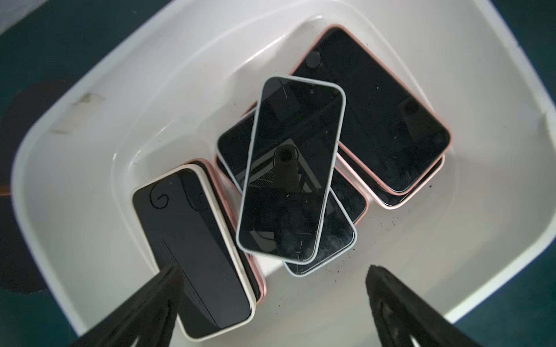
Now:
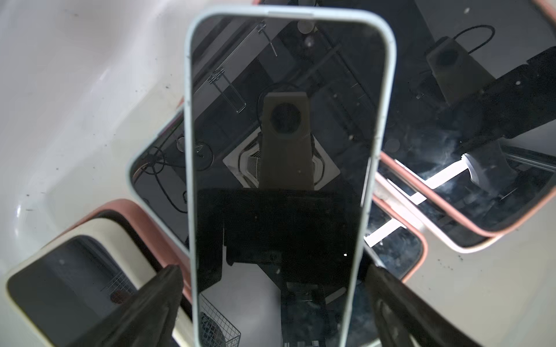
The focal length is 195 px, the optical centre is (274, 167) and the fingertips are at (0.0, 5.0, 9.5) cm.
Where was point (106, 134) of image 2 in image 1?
[195, 125]
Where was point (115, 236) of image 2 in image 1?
[203, 174]
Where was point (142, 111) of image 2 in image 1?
[218, 114]
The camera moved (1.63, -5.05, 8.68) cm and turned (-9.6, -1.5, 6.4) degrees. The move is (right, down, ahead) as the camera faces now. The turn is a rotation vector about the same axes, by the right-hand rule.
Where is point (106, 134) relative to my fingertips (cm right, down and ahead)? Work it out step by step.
In image 1: (195, 125)
Lens distortion: small
Without the rotation = (195, 125) rotated by (9.6, 1.5, -6.4) degrees = (191, 99)
Shift in x = 191 - 106 = 85 px
Pixels from centre = 191 - 274 = -83 px
Depth = (focal length * move right - pixels from centre * move ahead) / shift = (195 * 1.63 - (-83) * 8.68) / 85 = (317.85 - (-720.44)) / 85 = 1038.29 / 85 = 12.2 cm
Right of the camera ~ -10.6 cm
Down from the camera ~ -1.9 cm
From the fingertips = (right, down, depth) - fingertips = (-10.6, -1.9, 12.2) - (0.0, 5.0, 9.5) = (-10.6, -6.9, 2.7) cm
Between the fingers? no
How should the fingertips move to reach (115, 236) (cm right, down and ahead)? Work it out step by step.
In image 1: (203, 174)
Lens distortion: small
Without the rotation = (203, 174) rotated by (9.6, 1.5, -6.4) degrees = (208, 149)
Shift in x = 208 - 115 = 93 px
Pixels from centre = 208 - 274 = -66 px
Depth = (focal length * move right - pixels from centre * move ahead) / shift = (195 * 1.63 - (-66) * 8.68) / 93 = (317.85 - (-572.88)) / 93 = 890.73 / 93 = 9.6 cm
Right of the camera ~ -7.8 cm
Down from the camera ~ 3.2 cm
From the fingertips = (right, down, depth) - fingertips = (-7.8, 3.2, 9.6) - (0.0, 5.0, 9.5) = (-7.8, -1.8, 0.1) cm
Between the fingers? no
